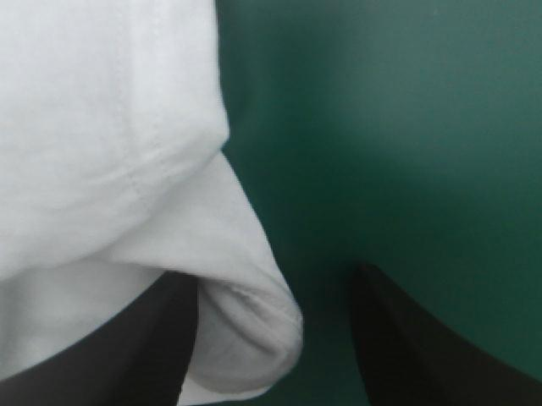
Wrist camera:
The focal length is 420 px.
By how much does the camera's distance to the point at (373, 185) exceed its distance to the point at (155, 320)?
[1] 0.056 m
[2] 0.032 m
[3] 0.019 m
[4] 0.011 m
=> [2] 0.032 m
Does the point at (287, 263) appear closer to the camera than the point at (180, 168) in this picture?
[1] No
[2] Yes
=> [1] No
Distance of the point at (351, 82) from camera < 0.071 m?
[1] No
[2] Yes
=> [1] No
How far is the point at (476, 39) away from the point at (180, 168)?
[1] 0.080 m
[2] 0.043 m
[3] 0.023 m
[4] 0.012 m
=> [1] 0.080 m
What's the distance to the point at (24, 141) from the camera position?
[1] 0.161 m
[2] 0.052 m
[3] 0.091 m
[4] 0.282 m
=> [3] 0.091 m
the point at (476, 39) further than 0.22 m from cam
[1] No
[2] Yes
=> [1] No
